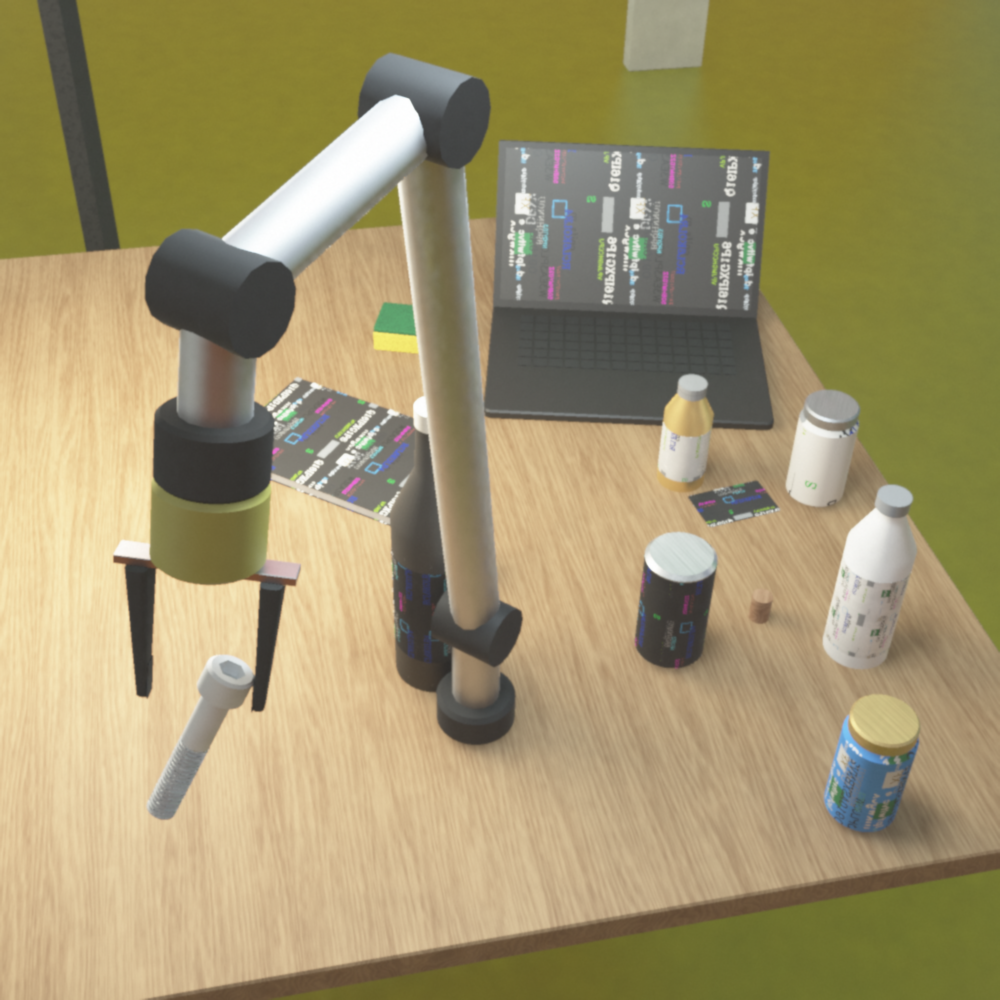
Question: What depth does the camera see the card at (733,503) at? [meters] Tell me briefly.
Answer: Roughly 1.50 m from the viewpoint.

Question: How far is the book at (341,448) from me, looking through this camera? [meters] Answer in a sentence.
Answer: It's about 1.54 m away.

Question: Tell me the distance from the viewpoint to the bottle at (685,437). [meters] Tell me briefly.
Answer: Close to 1.47 m.

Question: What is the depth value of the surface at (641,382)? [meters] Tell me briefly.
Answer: About 1.65 m from the camera.

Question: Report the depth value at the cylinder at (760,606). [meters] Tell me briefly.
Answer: About 1.35 m from the camera.

